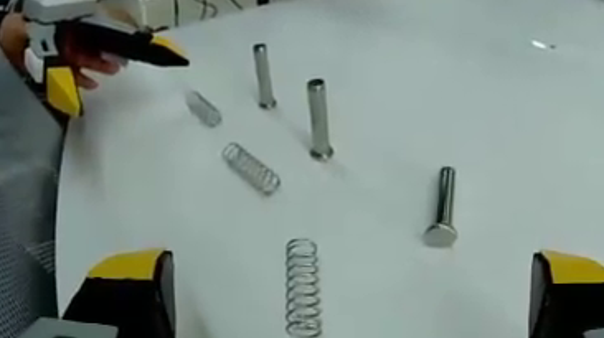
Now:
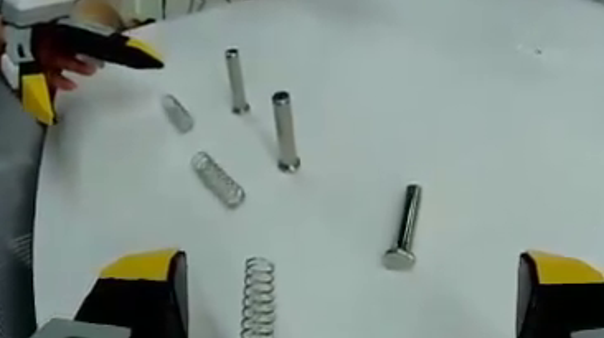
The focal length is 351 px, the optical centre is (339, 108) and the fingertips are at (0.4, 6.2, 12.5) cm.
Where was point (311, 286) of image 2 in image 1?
[353, 266]
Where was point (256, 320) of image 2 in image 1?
[301, 302]
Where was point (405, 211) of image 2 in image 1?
[442, 192]
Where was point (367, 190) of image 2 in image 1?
[398, 176]
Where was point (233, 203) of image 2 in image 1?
[268, 190]
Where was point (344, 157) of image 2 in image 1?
[375, 145]
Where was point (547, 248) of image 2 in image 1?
[561, 247]
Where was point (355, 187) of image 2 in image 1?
[388, 172]
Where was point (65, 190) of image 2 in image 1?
[89, 184]
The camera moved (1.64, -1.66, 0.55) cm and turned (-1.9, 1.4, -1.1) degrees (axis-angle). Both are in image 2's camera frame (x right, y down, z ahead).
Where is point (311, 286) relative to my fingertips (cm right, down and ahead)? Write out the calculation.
Match in image 1: (353, 266)
Lens distortion: too large to triangulate
Depth: about 16.7 cm
Right of the camera: about -1.5 cm
Down from the camera: about 9.4 cm
From the fingertips = (right, down, depth) - fingertips = (-1.5, 9.4, 16.7) - (0.4, 6.2, 12.5) = (-1.9, 3.2, 4.2) cm
Is that point where the fingertips would close? no
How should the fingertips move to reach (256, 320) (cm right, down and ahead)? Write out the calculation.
Match in image 1: (301, 302)
Lens distortion: too large to triangulate
Depth: about 14.8 cm
Right of the camera: about -4.2 cm
Down from the camera: about 10.6 cm
From the fingertips = (right, down, depth) - fingertips = (-4.2, 10.6, 14.8) - (0.4, 6.2, 12.5) = (-4.6, 4.4, 2.3) cm
Is that point where the fingertips would close? no
